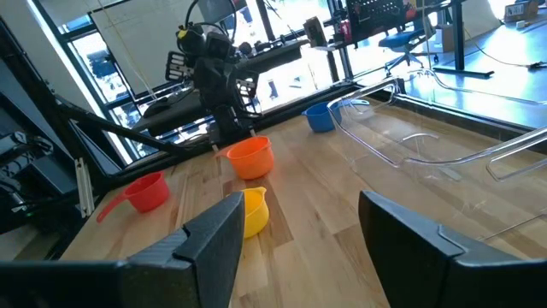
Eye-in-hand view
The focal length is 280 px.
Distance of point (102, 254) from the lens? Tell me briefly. The camera sees point (102, 254) at a depth of 0.46 meters.
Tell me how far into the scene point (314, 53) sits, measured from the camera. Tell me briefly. Point (314, 53) is at a depth of 3.32 meters.
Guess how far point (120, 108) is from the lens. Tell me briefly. Point (120, 108) has a depth from the camera of 3.51 meters.
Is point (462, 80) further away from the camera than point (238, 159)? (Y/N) Y
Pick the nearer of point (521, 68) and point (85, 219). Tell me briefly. In the comparison between point (521, 68) and point (85, 219), the closer to the camera is point (85, 219).
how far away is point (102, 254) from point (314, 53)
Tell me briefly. The distance separating point (314, 53) and point (102, 254) is roughly 3.25 meters.
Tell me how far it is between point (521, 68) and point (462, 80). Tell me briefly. Point (521, 68) and point (462, 80) are 0.45 meters apart.
